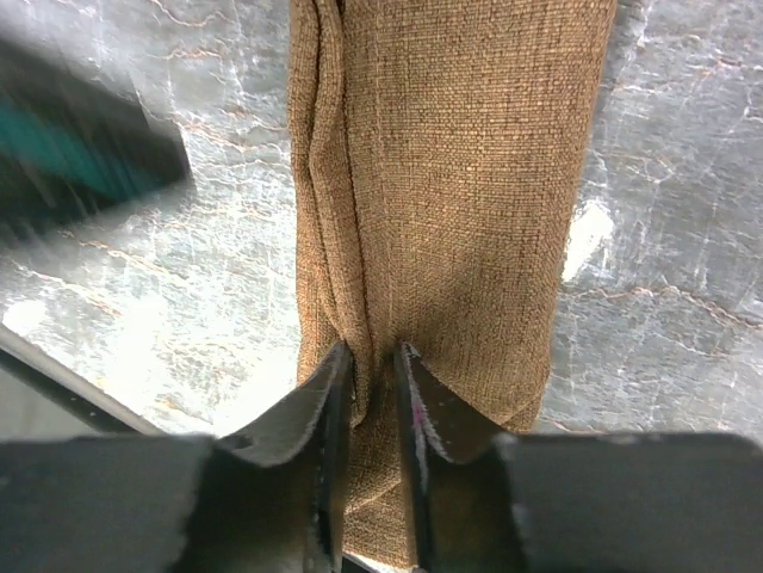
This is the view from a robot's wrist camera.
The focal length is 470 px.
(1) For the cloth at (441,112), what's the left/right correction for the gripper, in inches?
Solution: right: 0.7
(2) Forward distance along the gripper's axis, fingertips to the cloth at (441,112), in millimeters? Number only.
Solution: 35
